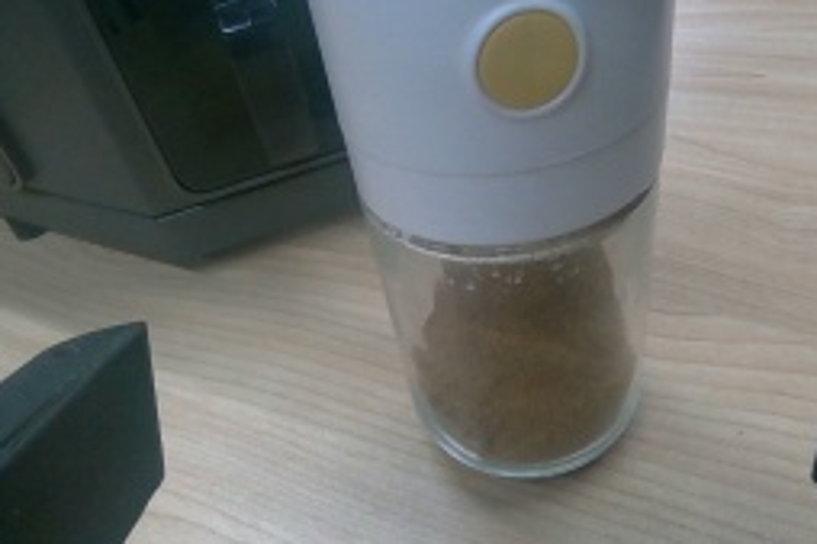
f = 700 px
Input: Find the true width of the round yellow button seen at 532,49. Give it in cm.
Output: 1.4 cm.
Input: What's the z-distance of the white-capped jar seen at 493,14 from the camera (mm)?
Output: 90 mm.
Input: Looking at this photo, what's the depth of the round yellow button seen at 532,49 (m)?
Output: 0.093 m.
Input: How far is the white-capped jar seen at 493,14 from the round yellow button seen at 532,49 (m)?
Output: 0.007 m.
